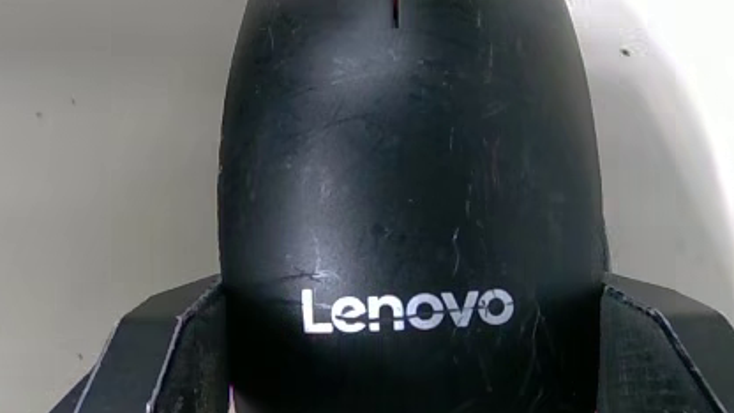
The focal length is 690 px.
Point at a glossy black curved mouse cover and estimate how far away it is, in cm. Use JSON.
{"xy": [413, 255], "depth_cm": 8.3}
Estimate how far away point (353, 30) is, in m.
0.094
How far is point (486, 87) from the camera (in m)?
0.090
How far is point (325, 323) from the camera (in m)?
0.083
